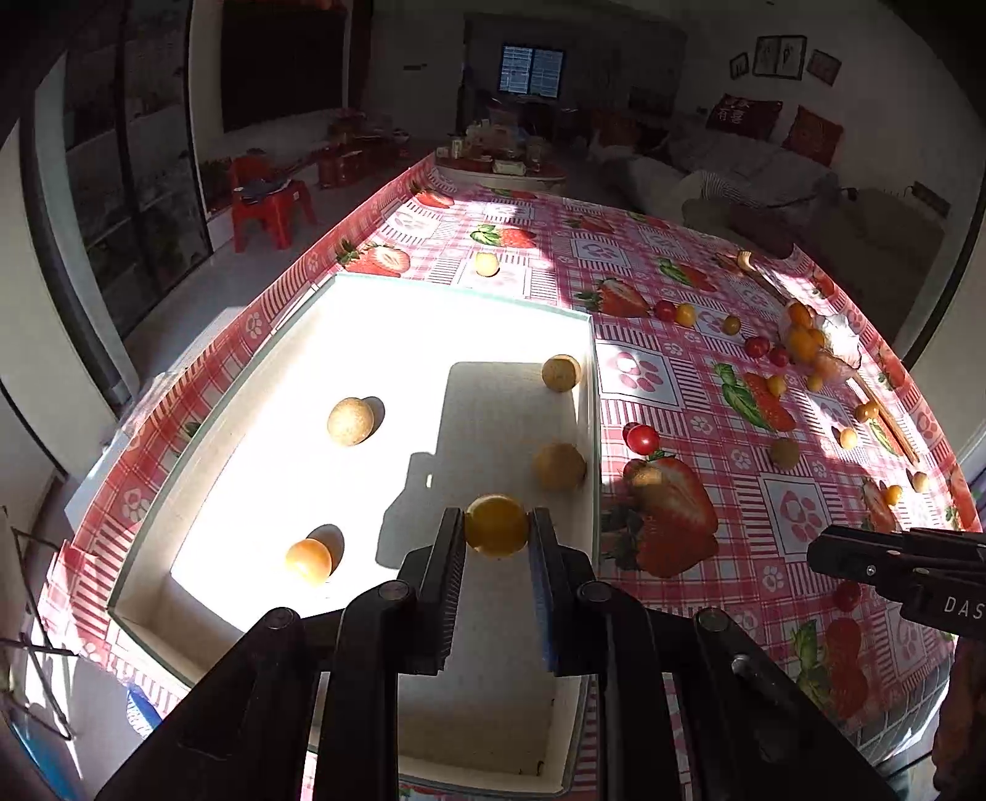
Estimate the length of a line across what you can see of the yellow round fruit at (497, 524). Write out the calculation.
Physical span ≈ 2.1 cm
Edge pixels: (497, 493), (497, 558)
Span in the image = 558 - 493 = 65 px
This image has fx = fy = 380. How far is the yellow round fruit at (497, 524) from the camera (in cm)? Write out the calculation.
Distance = focal length × physical span / span in the image = 380 × 2.1 / 65 = 12.3 cm
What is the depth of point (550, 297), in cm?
34.7
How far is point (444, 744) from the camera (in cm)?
11.2
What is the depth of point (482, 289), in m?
0.35
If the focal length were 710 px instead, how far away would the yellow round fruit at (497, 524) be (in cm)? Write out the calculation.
Distance = focal length × physical span / span in the image = 710 × 2.1 / 65 = 22.9 cm
